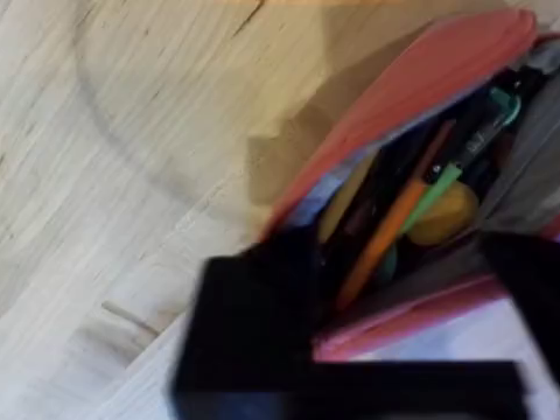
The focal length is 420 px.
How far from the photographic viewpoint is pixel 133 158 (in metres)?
0.258

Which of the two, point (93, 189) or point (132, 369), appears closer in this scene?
point (93, 189)

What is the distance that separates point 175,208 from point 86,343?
135 mm

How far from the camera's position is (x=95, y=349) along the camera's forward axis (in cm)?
32.2

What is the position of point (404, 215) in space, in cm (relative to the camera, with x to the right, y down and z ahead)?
(6.5, 0.3, 21.7)

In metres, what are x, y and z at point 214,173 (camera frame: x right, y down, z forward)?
(-0.040, -0.022, 0.259)

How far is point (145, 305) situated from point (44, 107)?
0.463 ft

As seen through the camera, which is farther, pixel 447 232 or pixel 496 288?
pixel 447 232

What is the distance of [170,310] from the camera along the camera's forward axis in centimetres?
30.4

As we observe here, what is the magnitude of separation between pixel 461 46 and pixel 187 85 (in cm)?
14.3

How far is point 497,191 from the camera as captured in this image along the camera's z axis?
0.209 meters

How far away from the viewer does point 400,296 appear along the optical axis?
0.725ft

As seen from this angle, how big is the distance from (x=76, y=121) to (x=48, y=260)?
0.330 ft

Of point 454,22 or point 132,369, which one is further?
point 132,369

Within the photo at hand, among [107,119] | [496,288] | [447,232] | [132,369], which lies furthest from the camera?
[132,369]

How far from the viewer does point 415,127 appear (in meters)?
0.214

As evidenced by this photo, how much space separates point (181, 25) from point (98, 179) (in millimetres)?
105

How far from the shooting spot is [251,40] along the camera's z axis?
0.743 feet

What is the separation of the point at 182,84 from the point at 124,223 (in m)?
0.098

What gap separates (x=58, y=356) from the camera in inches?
12.83

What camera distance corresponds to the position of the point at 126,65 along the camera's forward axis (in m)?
0.235

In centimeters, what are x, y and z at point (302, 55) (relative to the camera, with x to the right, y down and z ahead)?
(1.2, -8.3, 22.8)

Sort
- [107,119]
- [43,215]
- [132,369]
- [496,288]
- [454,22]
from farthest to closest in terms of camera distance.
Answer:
[132,369] > [43,215] > [107,119] > [496,288] > [454,22]
